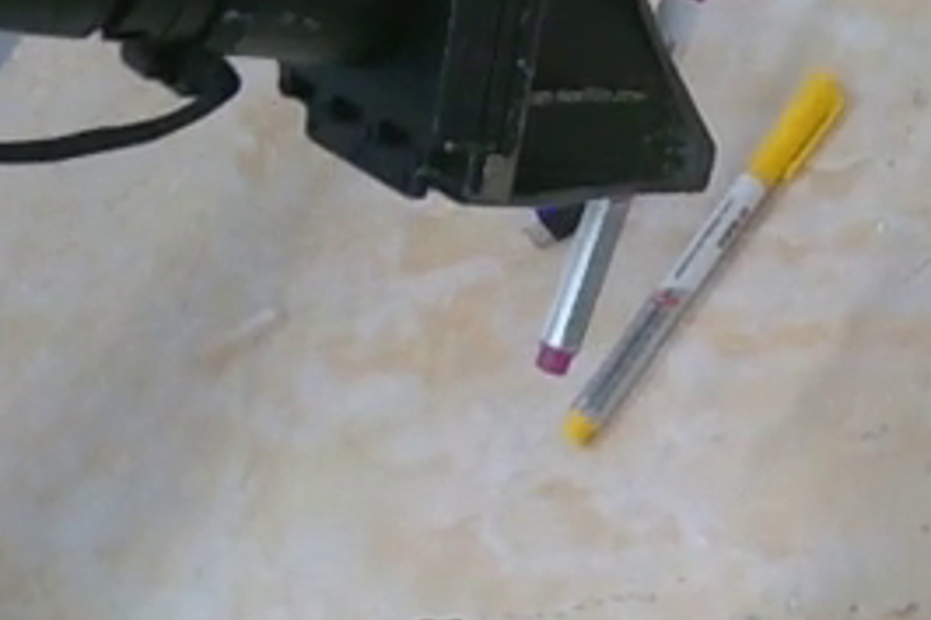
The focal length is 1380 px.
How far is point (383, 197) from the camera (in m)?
0.511
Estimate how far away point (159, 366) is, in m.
0.525
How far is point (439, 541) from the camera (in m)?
0.432
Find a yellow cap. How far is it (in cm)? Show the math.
Pixel: (820, 99)
Edge pixels: (763, 182), (834, 83)
Size in pixels = sqrt((834 - 763)**2 + (182 - 83)**2) = 122 px
Actual size ~ 3.9 cm
Distance from the camera = focal length * actual size / size in pixels = 1380 * 3.9 / 122 = 44.1 cm
